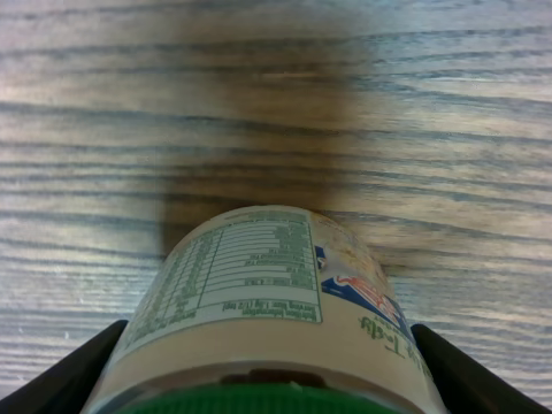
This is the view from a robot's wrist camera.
Give me the depth of the point at (53, 313). Measure in mm. Tell me briefly. Answer: 121 mm, roughly.
More than 240 mm between the camera and the point at (27, 277)? Answer: no
Can you tell if the point at (392, 151) is closer to the camera than the point at (355, 313)? Answer: no
Depth ordering question: the point at (24, 235) in front of the point at (484, 36) relative to the camera? Answer: no
How far away does the point at (370, 257) sit from the point where this was shot, in mm? Answer in a sentence. Answer: The camera is 102 mm from the point at (370, 257).
